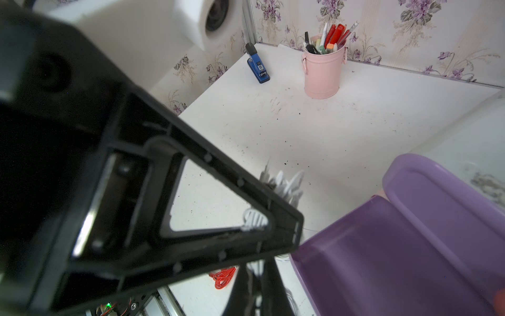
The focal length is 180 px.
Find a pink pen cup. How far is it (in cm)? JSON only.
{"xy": [321, 66], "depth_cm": 41.0}
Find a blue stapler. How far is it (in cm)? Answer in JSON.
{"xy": [255, 63], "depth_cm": 56.6}
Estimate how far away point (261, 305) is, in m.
0.064
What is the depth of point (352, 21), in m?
0.499
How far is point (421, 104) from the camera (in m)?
0.401
